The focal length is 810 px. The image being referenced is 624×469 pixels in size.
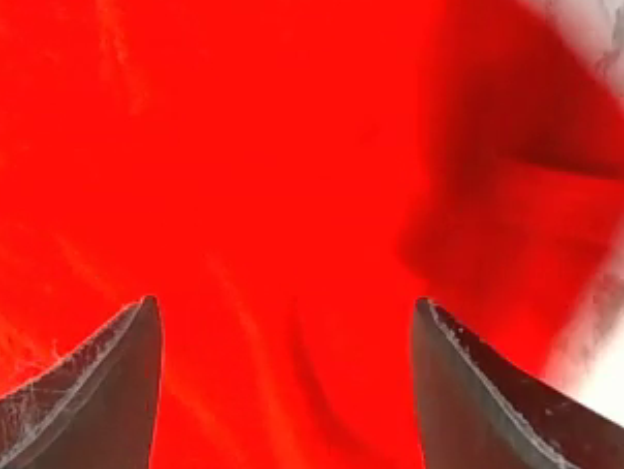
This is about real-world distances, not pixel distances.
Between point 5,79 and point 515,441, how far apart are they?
217mm

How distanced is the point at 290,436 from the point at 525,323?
7.6 cm

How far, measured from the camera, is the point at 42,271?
269 millimetres

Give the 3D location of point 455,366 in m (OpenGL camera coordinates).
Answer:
(0.020, -0.019, -0.115)

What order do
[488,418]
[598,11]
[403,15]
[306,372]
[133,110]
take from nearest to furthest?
[488,418], [598,11], [403,15], [306,372], [133,110]

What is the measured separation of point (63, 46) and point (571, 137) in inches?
6.11

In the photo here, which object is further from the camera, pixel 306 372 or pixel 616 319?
pixel 306 372

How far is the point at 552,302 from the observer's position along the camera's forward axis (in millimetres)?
172

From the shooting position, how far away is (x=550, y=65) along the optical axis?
0.162m

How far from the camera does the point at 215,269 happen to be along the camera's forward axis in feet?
0.735

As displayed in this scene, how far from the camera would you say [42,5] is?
9.56 inches

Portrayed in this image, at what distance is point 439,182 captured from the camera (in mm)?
180

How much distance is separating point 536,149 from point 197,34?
9.6 cm

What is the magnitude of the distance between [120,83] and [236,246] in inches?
2.40

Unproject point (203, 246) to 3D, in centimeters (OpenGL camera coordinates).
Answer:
(-3.0, -0.3, -22.6)

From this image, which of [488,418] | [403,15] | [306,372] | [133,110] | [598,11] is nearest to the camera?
[488,418]

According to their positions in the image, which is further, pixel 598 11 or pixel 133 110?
pixel 133 110

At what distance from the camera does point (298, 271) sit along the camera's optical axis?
0.680 ft

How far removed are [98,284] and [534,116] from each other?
0.495ft

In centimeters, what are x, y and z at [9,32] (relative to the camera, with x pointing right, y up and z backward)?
(-9.5, 6.4, -24.9)

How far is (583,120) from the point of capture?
6.30 inches

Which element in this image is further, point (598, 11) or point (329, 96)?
point (329, 96)

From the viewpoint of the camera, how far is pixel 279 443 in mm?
221
